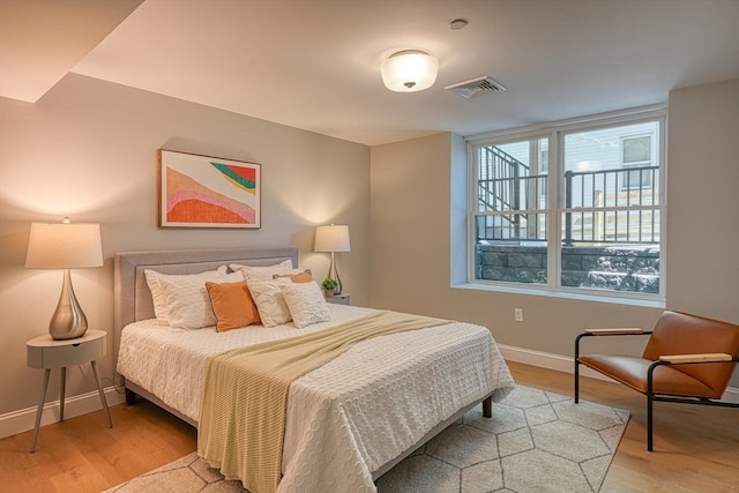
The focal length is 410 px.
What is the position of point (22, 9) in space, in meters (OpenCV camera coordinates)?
(-1.33, -0.91, 1.57)

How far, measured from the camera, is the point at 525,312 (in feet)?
13.6

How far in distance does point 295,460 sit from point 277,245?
9.06 feet

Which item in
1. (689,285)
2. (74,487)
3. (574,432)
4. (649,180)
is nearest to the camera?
(74,487)

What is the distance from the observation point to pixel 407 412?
6.77 feet

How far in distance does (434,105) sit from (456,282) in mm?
2026

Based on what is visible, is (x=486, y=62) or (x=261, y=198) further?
(x=261, y=198)

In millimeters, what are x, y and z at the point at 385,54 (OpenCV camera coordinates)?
(97, -1193, 2543)

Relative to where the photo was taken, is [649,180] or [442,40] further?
[649,180]

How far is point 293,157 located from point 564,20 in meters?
2.86

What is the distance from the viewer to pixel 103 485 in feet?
7.01

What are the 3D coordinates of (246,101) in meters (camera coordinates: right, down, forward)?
(-1.04, -1.23, 3.45)

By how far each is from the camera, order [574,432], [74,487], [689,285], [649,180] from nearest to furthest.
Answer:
1. [74,487]
2. [574,432]
3. [689,285]
4. [649,180]

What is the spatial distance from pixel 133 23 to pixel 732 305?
14.3 feet

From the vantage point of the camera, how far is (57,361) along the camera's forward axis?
97.6 inches

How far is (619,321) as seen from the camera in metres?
3.63

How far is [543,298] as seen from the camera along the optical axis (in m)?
4.04

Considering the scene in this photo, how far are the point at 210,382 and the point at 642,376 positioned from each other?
8.67 feet

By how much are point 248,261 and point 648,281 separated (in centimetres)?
368

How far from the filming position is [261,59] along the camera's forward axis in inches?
104

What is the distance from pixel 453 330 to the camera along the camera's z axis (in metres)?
2.81

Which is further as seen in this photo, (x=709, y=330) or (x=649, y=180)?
(x=649, y=180)

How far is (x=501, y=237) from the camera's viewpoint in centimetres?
468
